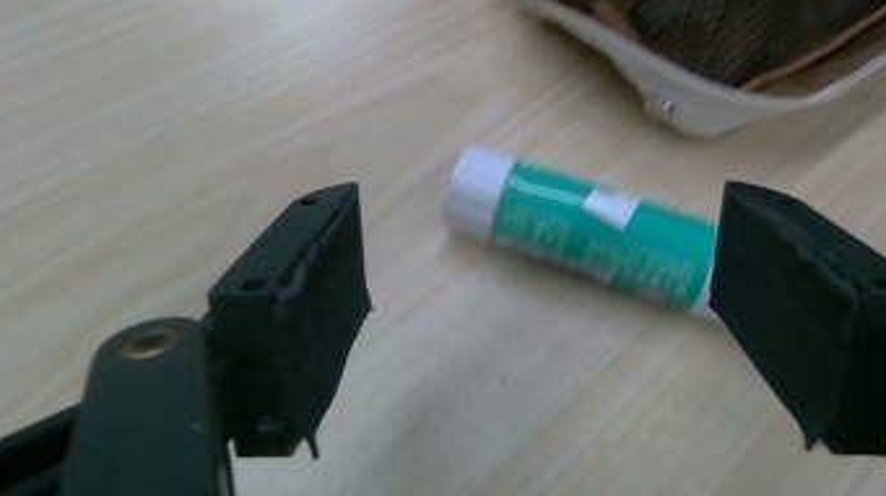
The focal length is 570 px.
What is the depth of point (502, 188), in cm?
15.6
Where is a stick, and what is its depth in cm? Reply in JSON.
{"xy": [585, 232], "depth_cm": 15.1}
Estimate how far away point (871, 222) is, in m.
0.184
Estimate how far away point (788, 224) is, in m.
0.082
